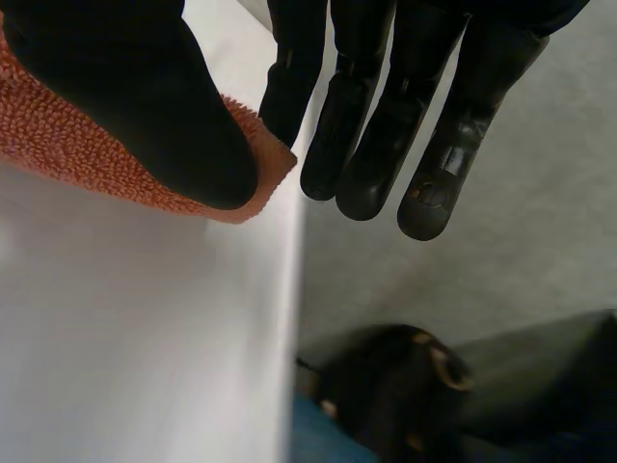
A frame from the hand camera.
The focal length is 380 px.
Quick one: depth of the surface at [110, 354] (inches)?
5.8 inches
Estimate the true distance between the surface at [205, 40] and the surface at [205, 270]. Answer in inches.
11.1 inches
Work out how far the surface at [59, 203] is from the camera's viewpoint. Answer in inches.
6.4 inches
